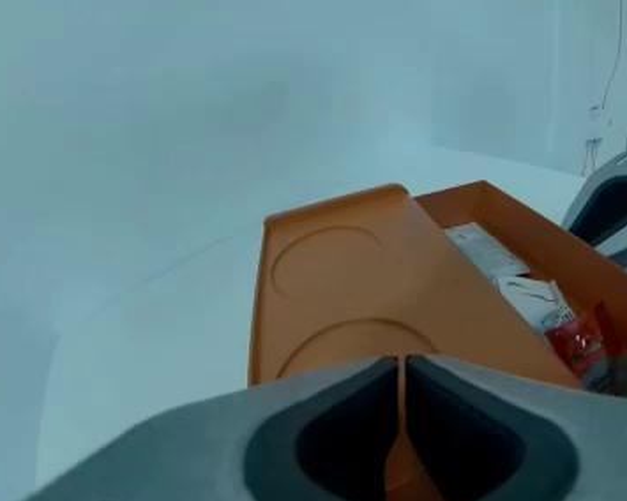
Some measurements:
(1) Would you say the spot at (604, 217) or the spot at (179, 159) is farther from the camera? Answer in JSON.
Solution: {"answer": "spot at (179, 159)"}
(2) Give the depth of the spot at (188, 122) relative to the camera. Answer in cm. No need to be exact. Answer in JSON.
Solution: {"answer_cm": 34}
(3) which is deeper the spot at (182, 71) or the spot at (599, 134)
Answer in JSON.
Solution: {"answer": "spot at (599, 134)"}
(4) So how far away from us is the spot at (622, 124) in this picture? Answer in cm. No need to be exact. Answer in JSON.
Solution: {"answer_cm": 74}
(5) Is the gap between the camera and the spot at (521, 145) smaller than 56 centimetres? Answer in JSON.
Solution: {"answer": false}
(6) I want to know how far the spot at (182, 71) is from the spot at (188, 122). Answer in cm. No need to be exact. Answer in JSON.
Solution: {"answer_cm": 7}
